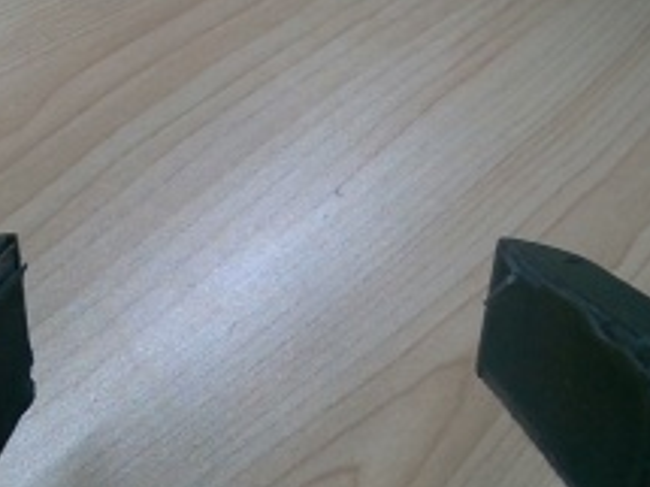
* **deeper object, the spot at [518, 146] vs the spot at [461, 403]:** The spot at [518, 146]
* **the spot at [161, 418] or the spot at [179, 89] in front:** The spot at [161, 418]
* **the spot at [479, 207] camera distance:** 7.5 inches
* **the spot at [95, 467] z-depth:** 5.2 inches
* **the spot at [542, 179] depth value:** 7.9 inches
